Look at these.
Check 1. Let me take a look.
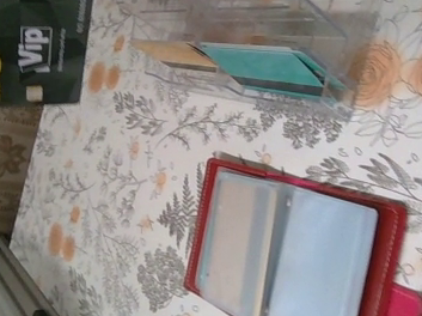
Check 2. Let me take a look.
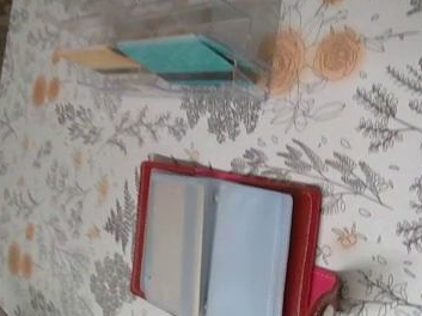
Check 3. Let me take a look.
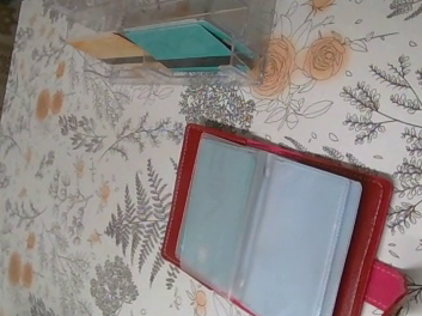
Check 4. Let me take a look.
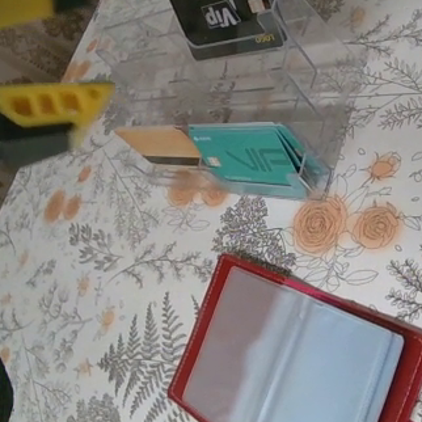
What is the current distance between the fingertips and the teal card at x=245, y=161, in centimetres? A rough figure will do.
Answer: Roughly 26 centimeters
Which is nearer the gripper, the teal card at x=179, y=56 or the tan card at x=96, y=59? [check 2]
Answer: The teal card
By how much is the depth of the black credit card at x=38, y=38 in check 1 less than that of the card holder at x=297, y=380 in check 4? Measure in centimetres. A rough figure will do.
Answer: 4 centimeters
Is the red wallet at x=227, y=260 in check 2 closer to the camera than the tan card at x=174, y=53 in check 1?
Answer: Yes
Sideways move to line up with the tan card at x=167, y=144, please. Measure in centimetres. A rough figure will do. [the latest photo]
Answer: Left by 7 centimeters
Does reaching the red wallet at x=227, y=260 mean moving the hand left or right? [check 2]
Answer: Right
